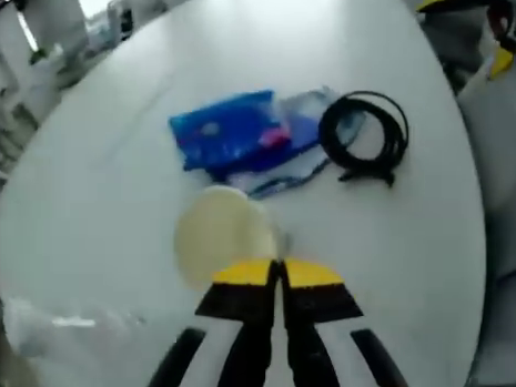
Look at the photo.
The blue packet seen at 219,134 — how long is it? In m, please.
0.122
